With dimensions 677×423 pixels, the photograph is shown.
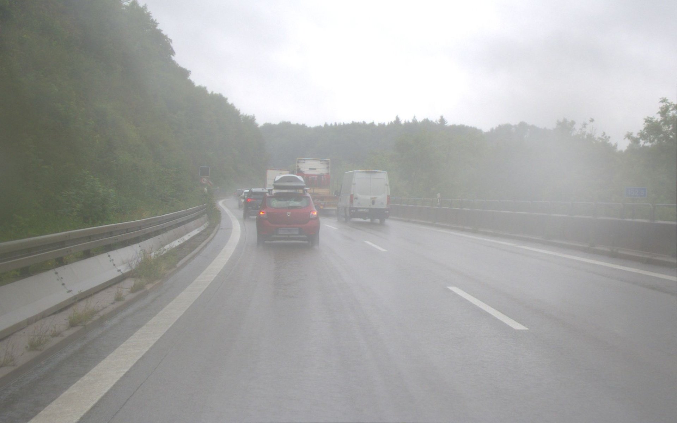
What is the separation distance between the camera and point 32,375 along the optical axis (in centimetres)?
979

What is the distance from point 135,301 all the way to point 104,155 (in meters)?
26.5

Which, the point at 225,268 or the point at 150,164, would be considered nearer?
the point at 225,268

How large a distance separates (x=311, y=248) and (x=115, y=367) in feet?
69.8

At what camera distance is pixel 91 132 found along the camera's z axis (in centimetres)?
4265

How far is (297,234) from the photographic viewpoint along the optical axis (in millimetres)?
31901

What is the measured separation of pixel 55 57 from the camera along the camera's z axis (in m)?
48.9

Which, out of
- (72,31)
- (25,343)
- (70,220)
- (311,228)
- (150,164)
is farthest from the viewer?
(72,31)

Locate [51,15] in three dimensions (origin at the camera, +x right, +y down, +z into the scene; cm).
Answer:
(-1330, -891, 5647)

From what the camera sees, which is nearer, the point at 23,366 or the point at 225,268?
the point at 23,366

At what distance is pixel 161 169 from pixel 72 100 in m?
9.19

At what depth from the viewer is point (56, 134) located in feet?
119

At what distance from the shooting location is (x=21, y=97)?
108 feet

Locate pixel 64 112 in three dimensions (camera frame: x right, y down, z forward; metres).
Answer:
(-9.72, -3.38, 43.25)

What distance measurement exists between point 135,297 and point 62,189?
14.2m

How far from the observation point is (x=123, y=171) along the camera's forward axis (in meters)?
41.7

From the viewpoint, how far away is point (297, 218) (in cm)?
3192

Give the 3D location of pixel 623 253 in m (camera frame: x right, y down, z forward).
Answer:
(6.64, 1.06, 27.91)

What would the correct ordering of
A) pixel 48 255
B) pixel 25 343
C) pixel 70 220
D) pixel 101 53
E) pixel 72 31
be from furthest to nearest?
pixel 101 53 → pixel 72 31 → pixel 70 220 → pixel 48 255 → pixel 25 343

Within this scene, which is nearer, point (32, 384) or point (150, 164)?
point (32, 384)

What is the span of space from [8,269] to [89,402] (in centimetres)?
369

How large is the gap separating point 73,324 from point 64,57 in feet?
128

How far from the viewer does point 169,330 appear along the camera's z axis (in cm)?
1320
